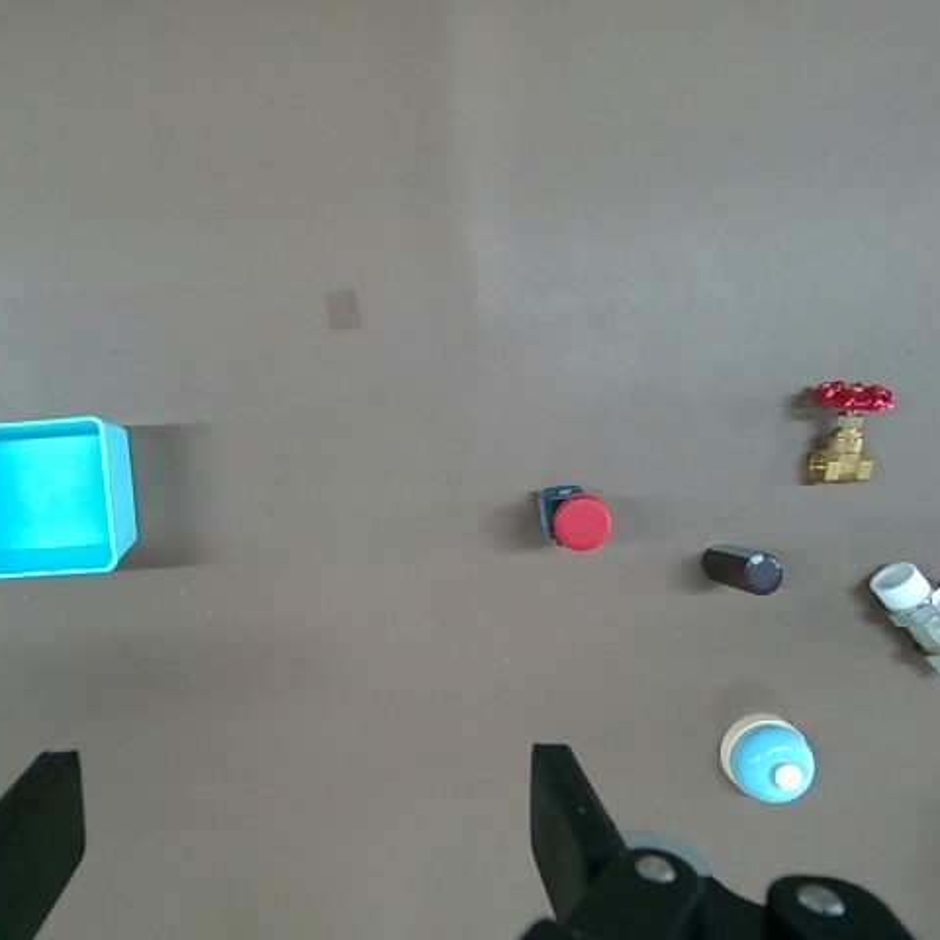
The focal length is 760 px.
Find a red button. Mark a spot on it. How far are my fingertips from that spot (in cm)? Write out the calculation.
Where the fingertips would meet: pixel (311, 765), depth ~ 16.4 cm
Red button: pixel (580, 519), depth ~ 51.0 cm
Forward = object depth - fingertip depth = 51.0 - 16.4 = 34.6 cm
Right of the fingertips ~ 15.9 cm
Down from the fingertips ~ -3.5 cm
Straight-line distance = sqrt(forward**2 + right**2 + down**2) = sqrt(34.6**2 + 15.9**2 + (-3.5)**2) = 38.2 cm
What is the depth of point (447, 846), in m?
0.612
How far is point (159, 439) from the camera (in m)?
0.587
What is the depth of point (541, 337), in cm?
57.4
